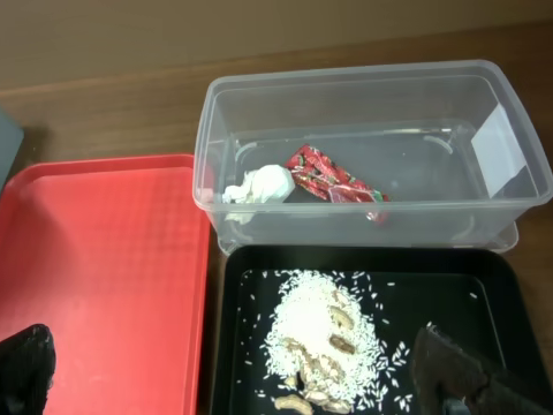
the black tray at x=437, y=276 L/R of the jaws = right
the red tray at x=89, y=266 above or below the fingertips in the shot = above
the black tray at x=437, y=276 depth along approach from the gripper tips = 24.7 centimetres
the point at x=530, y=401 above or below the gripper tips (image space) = below
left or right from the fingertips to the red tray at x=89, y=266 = left
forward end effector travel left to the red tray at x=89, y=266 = 30.2 centimetres
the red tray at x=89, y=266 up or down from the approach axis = down
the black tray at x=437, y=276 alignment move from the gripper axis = right: 20.8 centimetres / down: 15.2 centimetres
